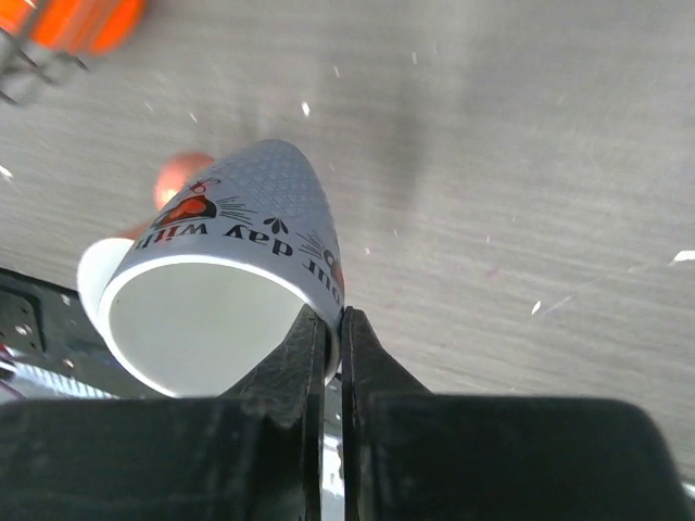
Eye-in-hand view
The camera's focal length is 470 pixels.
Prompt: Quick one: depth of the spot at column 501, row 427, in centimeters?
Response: 3 cm

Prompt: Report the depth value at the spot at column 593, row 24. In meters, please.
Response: 0.22 m

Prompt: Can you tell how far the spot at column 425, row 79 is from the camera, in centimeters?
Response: 26 cm

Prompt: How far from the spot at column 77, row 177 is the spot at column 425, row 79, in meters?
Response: 0.28 m

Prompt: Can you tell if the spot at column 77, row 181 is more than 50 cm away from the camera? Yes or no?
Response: no

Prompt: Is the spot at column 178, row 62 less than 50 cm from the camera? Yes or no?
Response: yes

